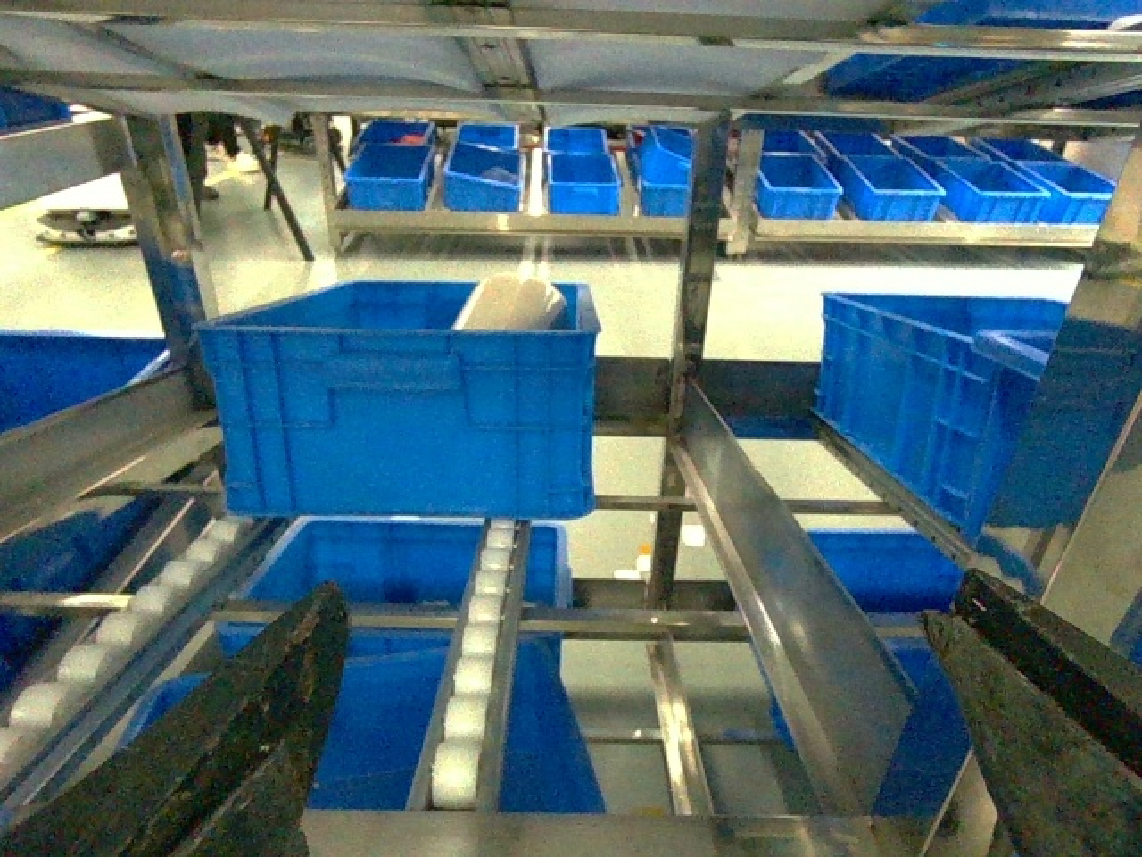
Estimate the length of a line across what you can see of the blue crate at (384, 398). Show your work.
True size ≈ 30.2 cm
Endpoints: (215, 396), (594, 401)
Size in the image = √((594 − 215)² + (401 − 396)²) = 379 px
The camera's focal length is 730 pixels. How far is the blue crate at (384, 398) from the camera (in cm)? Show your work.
Distance = focal length × true size ÷ size in the image = 730 × 30.2 ÷ 379 = 58.2 cm
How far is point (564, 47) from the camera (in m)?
0.432
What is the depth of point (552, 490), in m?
0.600
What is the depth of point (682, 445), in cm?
93.0
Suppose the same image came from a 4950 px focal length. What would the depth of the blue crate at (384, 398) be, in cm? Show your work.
Distance = focal length × true size ÷ size in the image = 4950 × 30.2 ÷ 379 = 394.4 cm
